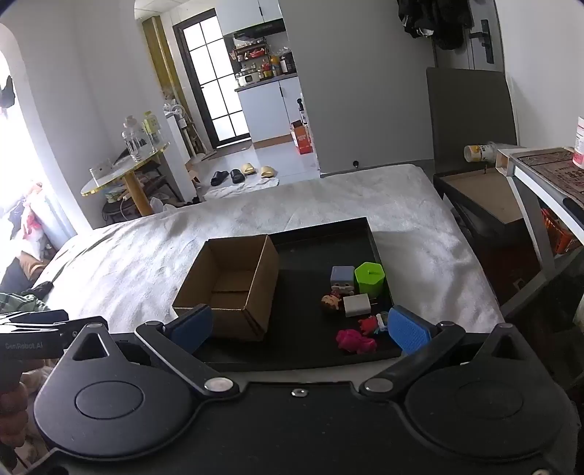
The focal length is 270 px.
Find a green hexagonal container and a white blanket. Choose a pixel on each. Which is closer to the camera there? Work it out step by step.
Green hexagonal container: pixel (369, 276), depth: about 49.6 cm
White blanket: pixel (124, 273), depth: about 81.7 cm
Depths: 49.6 < 81.7
Closer to the camera: green hexagonal container
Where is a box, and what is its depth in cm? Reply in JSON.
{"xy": [232, 276], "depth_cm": 63.3}
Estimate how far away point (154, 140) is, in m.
1.19
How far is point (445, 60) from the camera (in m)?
1.26
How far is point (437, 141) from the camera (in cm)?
88.9
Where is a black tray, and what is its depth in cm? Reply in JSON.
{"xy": [299, 340], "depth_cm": 47.2}
